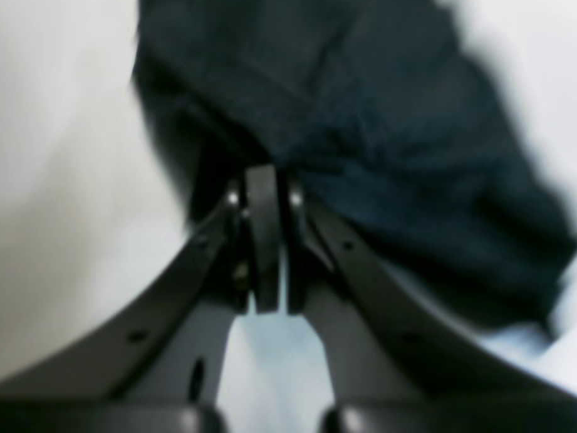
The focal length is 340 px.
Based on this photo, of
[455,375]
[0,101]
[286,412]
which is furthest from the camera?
[0,101]

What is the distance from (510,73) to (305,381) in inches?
9.63

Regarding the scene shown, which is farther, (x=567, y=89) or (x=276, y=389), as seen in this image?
(x=567, y=89)

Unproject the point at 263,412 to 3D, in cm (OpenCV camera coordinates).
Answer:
(-1.2, 9.3, 16.2)

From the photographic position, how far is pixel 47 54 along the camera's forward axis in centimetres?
23.2

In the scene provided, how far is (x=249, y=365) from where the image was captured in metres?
0.168

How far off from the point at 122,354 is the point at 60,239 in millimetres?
170

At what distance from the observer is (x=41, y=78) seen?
0.226 metres

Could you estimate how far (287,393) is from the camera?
0.540 feet

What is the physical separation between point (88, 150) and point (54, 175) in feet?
0.081

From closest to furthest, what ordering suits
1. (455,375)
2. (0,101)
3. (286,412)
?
(455,375), (286,412), (0,101)

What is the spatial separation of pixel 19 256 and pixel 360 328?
20.2 cm

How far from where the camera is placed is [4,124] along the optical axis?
0.214 metres

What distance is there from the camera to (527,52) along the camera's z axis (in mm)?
251

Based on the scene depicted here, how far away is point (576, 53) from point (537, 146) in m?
0.096

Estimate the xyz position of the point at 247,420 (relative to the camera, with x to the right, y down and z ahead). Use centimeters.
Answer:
(-2.0, 9.6, 16.1)

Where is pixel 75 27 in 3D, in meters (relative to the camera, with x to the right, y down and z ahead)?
(-0.152, -0.135, 0.238)

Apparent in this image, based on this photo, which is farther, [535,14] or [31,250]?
[535,14]

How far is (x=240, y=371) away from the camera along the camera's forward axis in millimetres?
167

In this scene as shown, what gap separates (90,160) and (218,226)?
0.509ft

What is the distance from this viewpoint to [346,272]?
7.4 centimetres

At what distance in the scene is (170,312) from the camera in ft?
0.207
